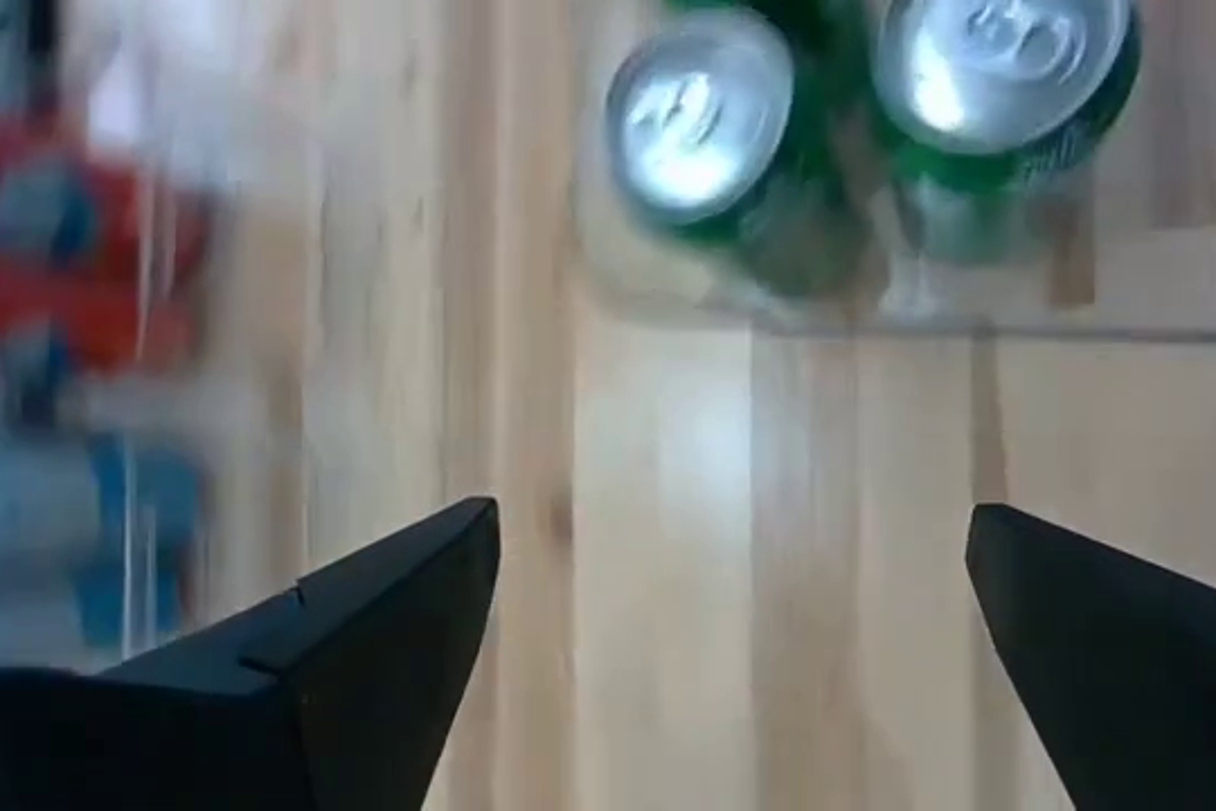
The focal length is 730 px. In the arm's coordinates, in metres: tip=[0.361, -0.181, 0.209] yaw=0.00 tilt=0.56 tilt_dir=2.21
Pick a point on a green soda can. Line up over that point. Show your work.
Green soda can: at (719, 156)
Where the gripper would land: (869, 501)
Error right in the picture ≈ -0.022 m
Error up in the picture ≈ 0.092 m
Picture right, in the arm's axes = (cos(yaw), sin(yaw)) = (cos(0.00), sin(0.00)) = (1.000, 0.000)
Picture up, in the arm's axes = (-sin(yaw), cos(yaw)) = (0.000, 1.000)
Move = error right × picture right + error up × picture up = -0.022 × (1.000, 0.000) + 0.092 × (0.000, 1.000) = (-0.022, 0.092) m
New position = tip + move = (0.361, -0.181) + (-0.022, 0.092) = (0.339, -0.089) m
Length of the move = √((-0.022)² + 0.092²) = 0.095 m
Lined up to begin with (within 0.02 m)? 0.095 ≥ 0.02, so no
